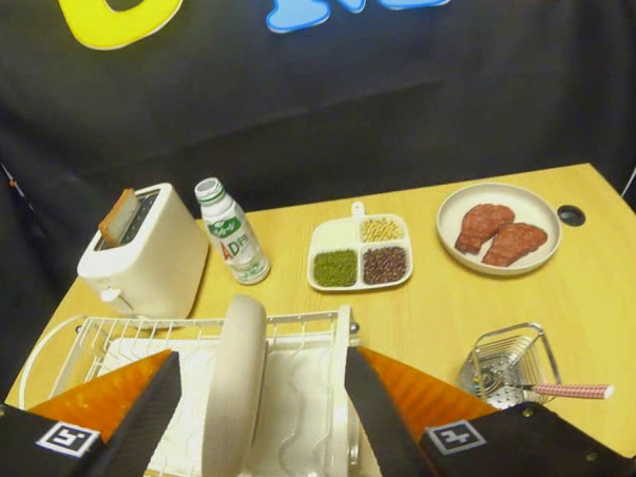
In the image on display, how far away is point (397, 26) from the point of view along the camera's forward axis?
493 mm

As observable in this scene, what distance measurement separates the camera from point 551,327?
0.357 m

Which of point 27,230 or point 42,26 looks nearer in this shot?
point 42,26

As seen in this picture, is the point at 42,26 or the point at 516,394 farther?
the point at 42,26

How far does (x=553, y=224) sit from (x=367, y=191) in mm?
405

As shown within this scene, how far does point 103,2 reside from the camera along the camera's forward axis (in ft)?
1.314

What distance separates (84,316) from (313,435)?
0.471 meters

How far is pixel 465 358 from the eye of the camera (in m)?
0.367

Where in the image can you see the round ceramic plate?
(234,384)

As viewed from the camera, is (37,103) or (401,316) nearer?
(401,316)

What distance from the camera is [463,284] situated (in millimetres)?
460

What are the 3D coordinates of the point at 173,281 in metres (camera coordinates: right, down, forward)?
(-0.211, 0.075, 0.476)

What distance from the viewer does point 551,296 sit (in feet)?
1.301

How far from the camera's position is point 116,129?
23.86 inches

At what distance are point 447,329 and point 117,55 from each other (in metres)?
0.766

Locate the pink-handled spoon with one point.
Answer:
(567, 392)

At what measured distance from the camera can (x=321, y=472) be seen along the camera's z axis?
279mm

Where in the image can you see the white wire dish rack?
[314, 331]

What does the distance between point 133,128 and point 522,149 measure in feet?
2.800

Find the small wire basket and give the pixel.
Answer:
(506, 363)

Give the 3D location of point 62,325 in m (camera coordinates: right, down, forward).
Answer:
(-0.476, 0.203, 0.509)
